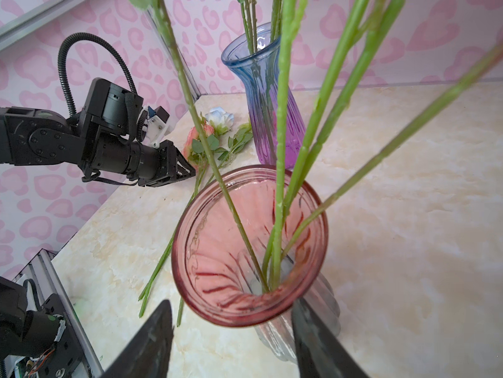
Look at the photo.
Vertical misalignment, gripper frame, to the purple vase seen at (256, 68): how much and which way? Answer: Up 9.6 centimetres.
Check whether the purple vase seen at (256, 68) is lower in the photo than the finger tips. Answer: No.
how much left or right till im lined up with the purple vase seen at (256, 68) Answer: Right 4.0 centimetres.
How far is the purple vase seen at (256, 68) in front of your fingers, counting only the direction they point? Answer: 27.0 centimetres.
